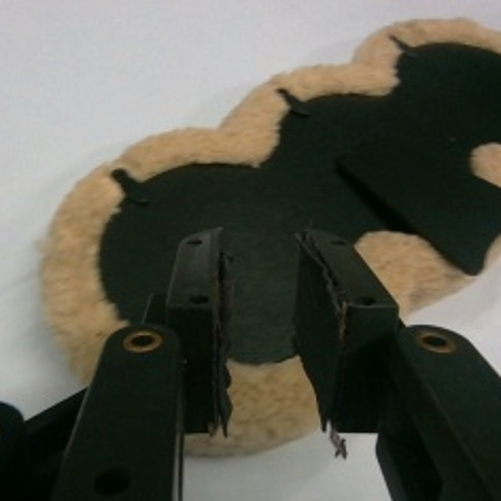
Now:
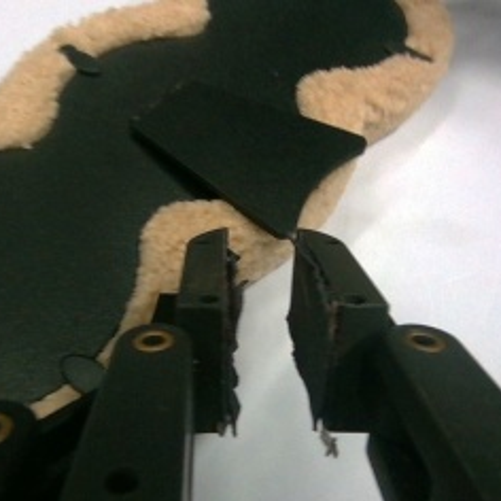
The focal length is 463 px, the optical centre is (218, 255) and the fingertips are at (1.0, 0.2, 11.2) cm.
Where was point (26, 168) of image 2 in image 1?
[255, 183]
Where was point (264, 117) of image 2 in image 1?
[448, 174]
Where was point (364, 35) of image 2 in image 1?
out of view
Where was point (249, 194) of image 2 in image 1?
[443, 234]
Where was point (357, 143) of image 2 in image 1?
out of view
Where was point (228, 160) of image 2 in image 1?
[423, 204]
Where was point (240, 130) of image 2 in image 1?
[431, 181]
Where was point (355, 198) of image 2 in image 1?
out of view
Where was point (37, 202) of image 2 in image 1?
[266, 211]
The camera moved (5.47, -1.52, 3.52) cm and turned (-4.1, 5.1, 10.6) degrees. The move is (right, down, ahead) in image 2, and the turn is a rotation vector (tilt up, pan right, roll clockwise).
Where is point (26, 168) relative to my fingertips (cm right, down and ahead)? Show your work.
Same point in image 1: (255, 183)
Lens distortion: small
With the camera's turn undone = (255, 183) rotated by (4.1, -5.1, -10.6) degrees = (197, 147)
Parallax in x = 197 - 26 = 171 px
Pixels from centre = 197 - 218 = -21 px
Depth = (focal length * move right - pixels from centre * move ahead) / parallax = (463 * 5.47 - (-21) * 3.52) / 171 = (2532.61 - (-73.92)) / 171 = 2606.53 / 171 = 15.2 cm
Right of the camera = (x - centre x) * depth / focal length = (26 - 218) * 15.2 / 463 = -6.3 cm
Down from the camera = (y - centre y) * depth / focal length = (168 - 255) * 15.2 / 463 = -2.9 cm
From the fingertips = (right, down, depth) - fingertips = (-6.3, -2.9, 15.2) - (1.0, 0.2, 11.2) = (-7.3, -3.1, 4.0) cm
Would closing now pinch that exact spot? no
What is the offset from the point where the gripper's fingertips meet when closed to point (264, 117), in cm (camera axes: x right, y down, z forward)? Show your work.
Same point in image 1: (448, 174)
Lens distortion: small
With the camera's turn undone = (448, 174) rotated by (4.1, -5.1, -10.6) degrees = (381, 107)
Parallax in x = 381 - 264 = 117 px
Pixels from centre = 381 - 218 = 163 px
Depth = (focal length * move right - pixels from centre * move ahead) / parallax = (463 * 5.47 - 163 * 3.52) / 117 = (2532.61 - 573.76) / 117 = 1958.85 / 117 = 16.7 cm
Right of the camera = (x - centre x) * depth / focal length = (264 - 218) * 16.7 / 463 = 1.7 cm
Down from the camera = (y - centre y) * depth / focal length = (117 - 255) * 16.7 / 463 = -5.0 cm
From the fingertips = (right, down, depth) - fingertips = (1.7, -5.0, 16.7) - (1.0, 0.2, 11.2) = (0.7, -5.2, 5.5) cm
Would closing now pinch that exact spot? no
